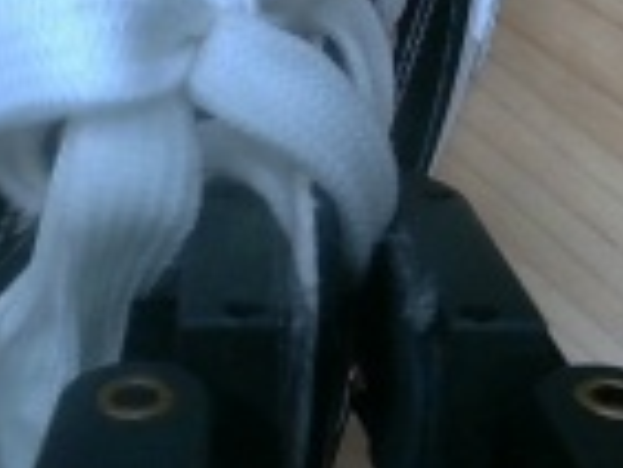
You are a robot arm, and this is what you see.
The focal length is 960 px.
- Tell me how far into the scene the surface at 192,284 sits, measured from the camera. (in cm)
= 8.2
- What's the range from the camera to the surface at 435,64? (in cm)
= 14.0
- what is distance of the surface at 474,364 to the camera
(in cm)
= 7.9
